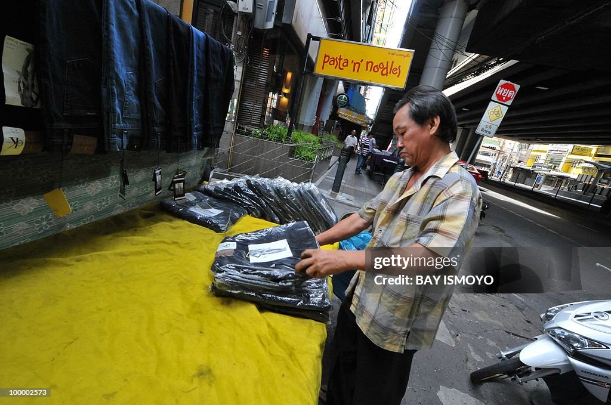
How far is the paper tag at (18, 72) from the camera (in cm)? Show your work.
Endpoints: (16, 38), (22, 106)
Physical span: about 37.4 cm
Span in the image = sqrt((22 - 16)^2 + (106 - 38)^2) = 68 px
Focal length: about 260 px
Distance = focal length * physical span / span in the image = 260 * 37.4 / 68 = 143.0 cm
